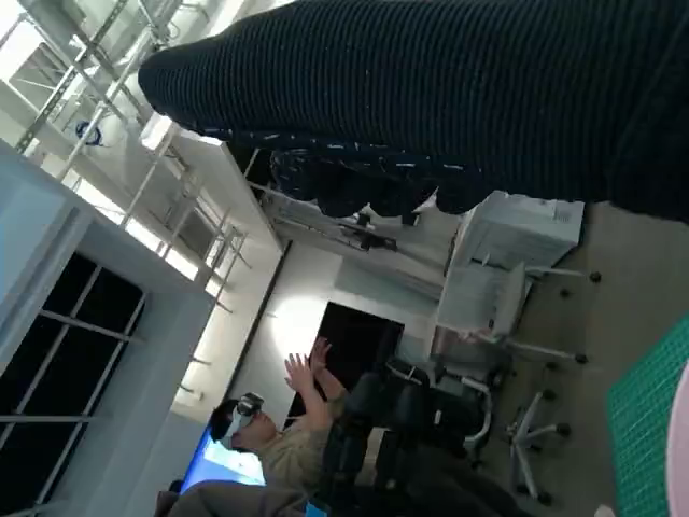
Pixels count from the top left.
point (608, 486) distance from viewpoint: 4.9 feet
